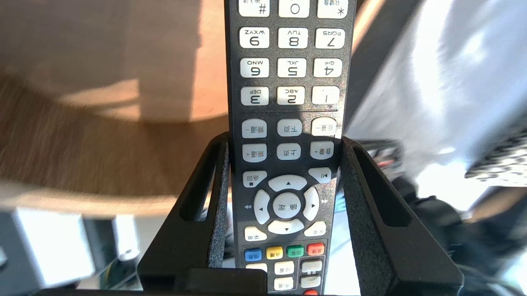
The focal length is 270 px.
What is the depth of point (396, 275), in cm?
6.7
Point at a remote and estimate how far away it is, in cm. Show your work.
Position in the image: (287, 94)
Endpoints: (229, 147), (340, 147)
Span in the image = 340 - 229 = 111 px
Actual span ≈ 5.2 cm
Depth = focal length × actual span / span in the image = 270 × 5.2 / 111 = 12.6 cm
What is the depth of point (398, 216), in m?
0.089
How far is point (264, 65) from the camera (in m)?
0.112
